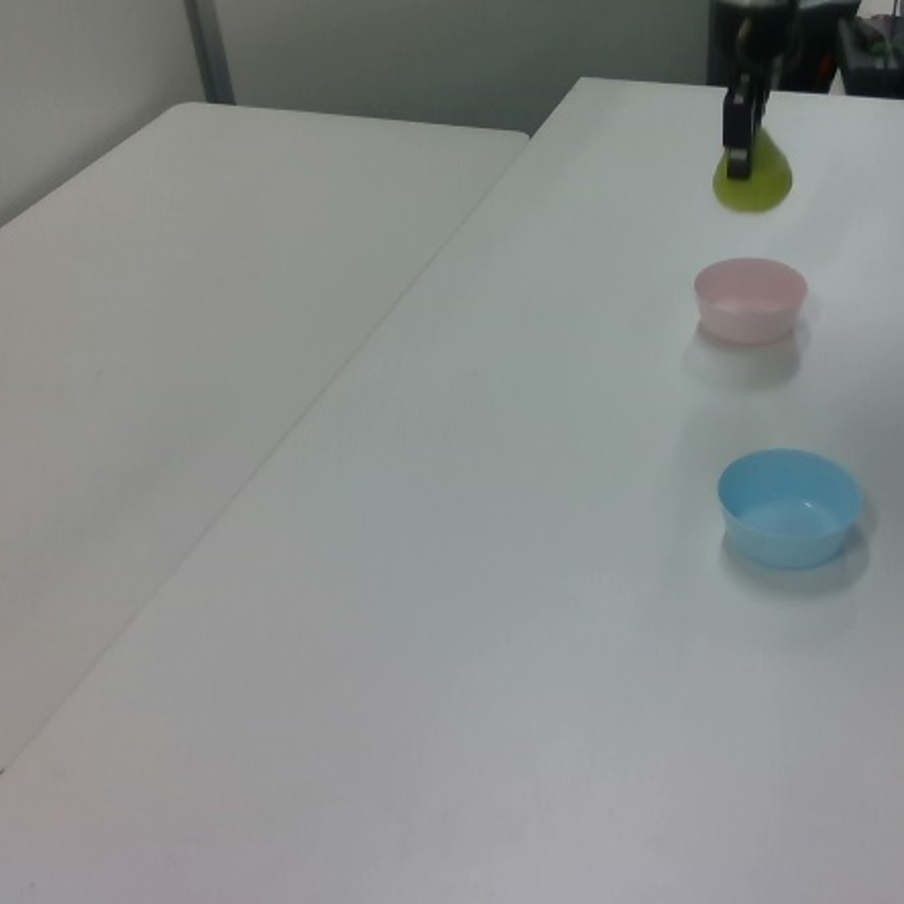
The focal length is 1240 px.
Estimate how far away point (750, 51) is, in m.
1.14
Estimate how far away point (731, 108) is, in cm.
114.5
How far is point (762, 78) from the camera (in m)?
1.17
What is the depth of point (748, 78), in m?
1.15
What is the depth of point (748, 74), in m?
1.15
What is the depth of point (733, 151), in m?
1.20
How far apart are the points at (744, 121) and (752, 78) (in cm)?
4.0
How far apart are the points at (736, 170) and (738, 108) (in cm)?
8.6
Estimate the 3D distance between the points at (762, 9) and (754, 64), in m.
0.05
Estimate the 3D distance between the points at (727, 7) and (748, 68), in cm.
5.8
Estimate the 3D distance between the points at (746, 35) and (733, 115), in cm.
7.1
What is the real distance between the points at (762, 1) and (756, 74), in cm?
7.5
